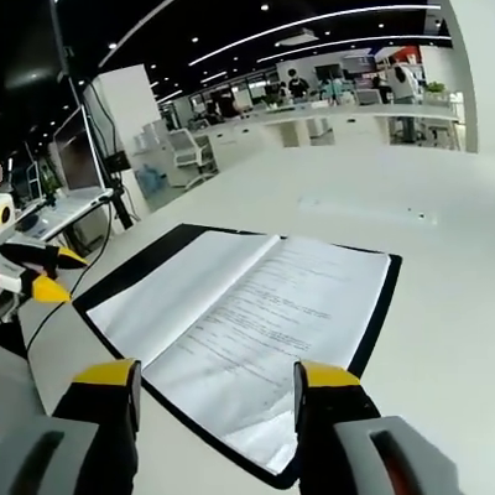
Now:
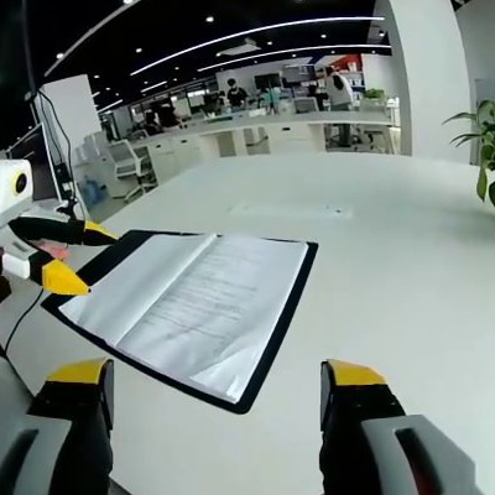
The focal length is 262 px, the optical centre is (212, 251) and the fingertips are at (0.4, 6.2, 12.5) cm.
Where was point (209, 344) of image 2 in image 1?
[258, 392]
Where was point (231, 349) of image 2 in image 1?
[284, 404]
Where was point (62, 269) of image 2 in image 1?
[49, 283]
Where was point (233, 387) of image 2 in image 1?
[277, 458]
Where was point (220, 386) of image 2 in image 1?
[262, 454]
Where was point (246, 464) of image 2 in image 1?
out of view
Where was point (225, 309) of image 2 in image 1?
[285, 342]
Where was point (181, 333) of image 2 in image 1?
[224, 369]
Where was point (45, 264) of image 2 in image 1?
[34, 279]
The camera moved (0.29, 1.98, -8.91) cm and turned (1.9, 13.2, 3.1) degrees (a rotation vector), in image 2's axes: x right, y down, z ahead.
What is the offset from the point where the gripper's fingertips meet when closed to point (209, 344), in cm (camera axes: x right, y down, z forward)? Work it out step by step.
Match in image 1: (258, 392)
Lens distortion: too large to triangulate
Depth ~ 29.5 cm
Right of the camera ~ -0.3 cm
Down from the camera ~ 10.9 cm
From the fingertips = (right, down, depth) - fingertips = (-0.3, 10.9, 29.5) - (0.4, 6.2, 12.5) = (-0.7, 4.7, 17.0) cm
Would closing now pinch that exact spot? no
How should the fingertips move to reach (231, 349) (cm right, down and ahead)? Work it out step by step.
Match in image 1: (284, 404)
Lens distortion: too large to triangulate
Depth ~ 28.0 cm
Right of the camera ~ 2.2 cm
Down from the camera ~ 11.0 cm
From the fingertips = (right, down, depth) - fingertips = (2.2, 11.0, 28.0) - (0.4, 6.2, 12.5) = (1.8, 4.8, 15.5) cm
Would closing now pinch that exact spot? no
